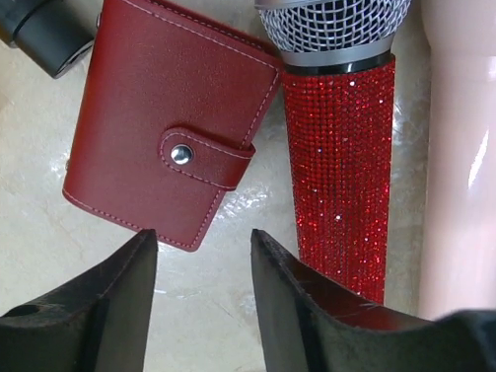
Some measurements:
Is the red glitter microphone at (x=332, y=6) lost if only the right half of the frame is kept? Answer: no
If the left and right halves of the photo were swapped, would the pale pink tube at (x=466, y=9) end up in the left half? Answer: yes
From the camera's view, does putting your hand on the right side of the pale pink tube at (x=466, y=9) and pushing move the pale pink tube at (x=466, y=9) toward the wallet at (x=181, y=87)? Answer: yes
